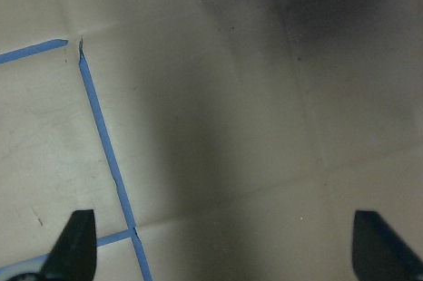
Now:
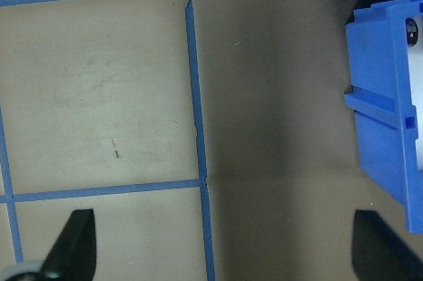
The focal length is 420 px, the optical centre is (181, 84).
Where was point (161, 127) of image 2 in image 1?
[79, 185]
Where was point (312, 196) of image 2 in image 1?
[243, 222]
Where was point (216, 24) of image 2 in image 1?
[113, 73]
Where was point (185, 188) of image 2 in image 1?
[116, 241]
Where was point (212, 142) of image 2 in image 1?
[134, 190]
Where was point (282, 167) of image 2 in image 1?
[208, 200]
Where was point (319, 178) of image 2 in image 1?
[246, 203]
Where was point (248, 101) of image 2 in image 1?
[161, 143]
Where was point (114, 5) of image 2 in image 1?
[7, 73]
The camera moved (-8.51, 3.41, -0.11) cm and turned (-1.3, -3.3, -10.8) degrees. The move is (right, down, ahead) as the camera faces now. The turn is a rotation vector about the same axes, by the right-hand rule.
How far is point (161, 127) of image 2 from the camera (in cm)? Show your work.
Match in image 1: (79, 185)
Lens distortion: small
Corrected for the turn = (79, 185) rotated by (1.3, 3.3, 10.8) degrees = (89, 156)
Parallax in x = 89 - 161 = -72 px
Pixels from centre = 89 - 181 = -92 px
Depth = (focal length · move right - pixels from centre · move ahead) / parallax = (420 · (-8.51) - (-92) · (-0.11)) / (-72) = (-3574.2 - 10.12) / (-72) = -3584.32 / (-72) = 49.8 cm
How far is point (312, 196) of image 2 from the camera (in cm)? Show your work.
Match in image 1: (243, 222)
Lens distortion: small
Corrected for the turn = (243, 222) rotated by (1.3, 3.3, 10.8) degrees = (241, 224)
Parallax in x = 241 - 312 = -71 px
Pixels from centre = 241 - 181 = 60 px
Depth = (focal length · move right - pixels from centre · move ahead) / parallax = (420 · (-8.51) - 60 · (-0.11)) / (-71) = (-3574.2 - (-6.6)) / (-71) = -3567.6 / (-71) = 50.2 cm
